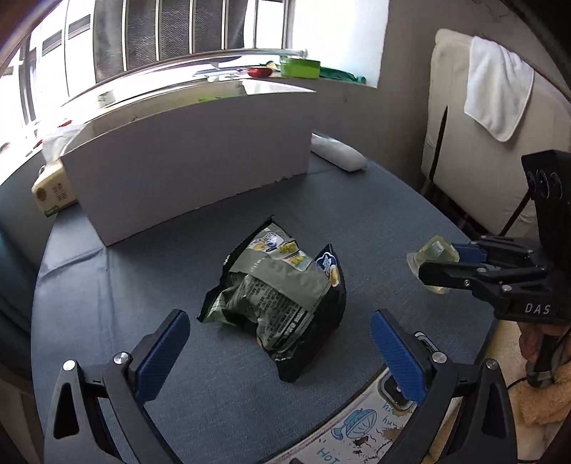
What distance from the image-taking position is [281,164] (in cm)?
26.1

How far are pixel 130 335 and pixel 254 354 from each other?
10.2 cm

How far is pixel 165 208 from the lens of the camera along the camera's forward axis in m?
0.211

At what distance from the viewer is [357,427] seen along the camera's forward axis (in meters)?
0.094

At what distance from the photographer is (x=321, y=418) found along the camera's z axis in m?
0.108

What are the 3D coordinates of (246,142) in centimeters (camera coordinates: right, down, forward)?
(-3.7, -11.1, 21.2)

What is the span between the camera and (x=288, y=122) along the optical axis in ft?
0.728

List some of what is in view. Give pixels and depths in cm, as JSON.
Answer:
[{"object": "crumpled black-and-silver snack bag", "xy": [282, 293], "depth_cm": 11.8}]

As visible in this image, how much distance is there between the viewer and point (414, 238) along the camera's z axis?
8.79 inches

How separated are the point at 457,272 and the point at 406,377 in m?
0.088

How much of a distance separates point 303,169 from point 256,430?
0.295m

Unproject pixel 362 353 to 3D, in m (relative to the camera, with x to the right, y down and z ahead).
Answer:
(0.059, 0.078, 0.139)

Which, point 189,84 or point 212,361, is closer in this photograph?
point 212,361

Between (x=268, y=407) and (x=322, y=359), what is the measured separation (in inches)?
1.97

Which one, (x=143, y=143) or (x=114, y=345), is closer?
(x=114, y=345)

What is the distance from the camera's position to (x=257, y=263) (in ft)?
0.423

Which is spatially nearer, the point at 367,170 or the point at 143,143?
the point at 143,143

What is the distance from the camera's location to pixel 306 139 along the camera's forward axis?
252mm
